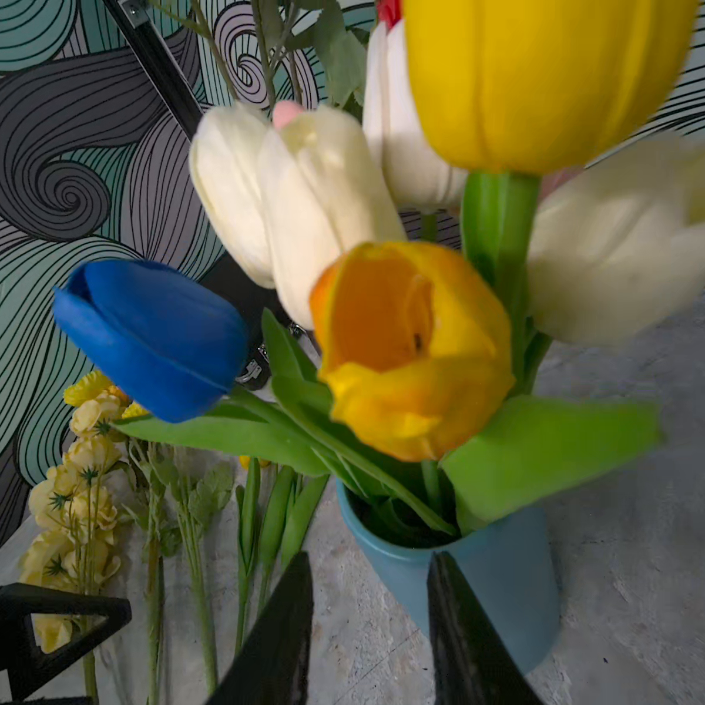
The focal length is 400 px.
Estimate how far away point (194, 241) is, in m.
0.67
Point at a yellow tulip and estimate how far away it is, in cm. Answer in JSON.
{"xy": [537, 79], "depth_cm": 4.7}
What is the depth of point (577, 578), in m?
0.29
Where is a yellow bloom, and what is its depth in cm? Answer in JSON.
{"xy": [74, 398], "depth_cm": 47.3}
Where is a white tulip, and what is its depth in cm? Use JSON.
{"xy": [643, 228], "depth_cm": 6.4}
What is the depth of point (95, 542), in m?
0.41
